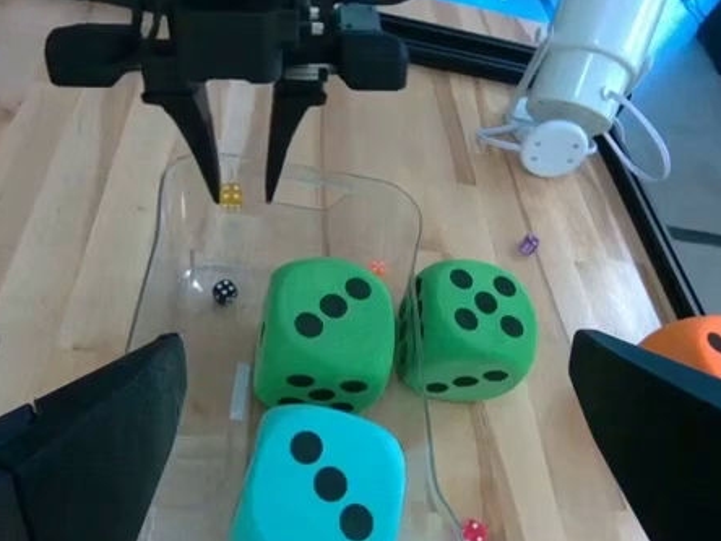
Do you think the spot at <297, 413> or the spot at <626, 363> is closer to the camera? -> the spot at <626, 363>
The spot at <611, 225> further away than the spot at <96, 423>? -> yep
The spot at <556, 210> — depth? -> 56.8 centimeters
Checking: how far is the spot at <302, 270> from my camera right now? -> 32.9 centimeters
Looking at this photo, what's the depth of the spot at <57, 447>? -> 6.4 centimeters
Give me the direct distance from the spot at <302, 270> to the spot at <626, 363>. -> 25.2 centimeters
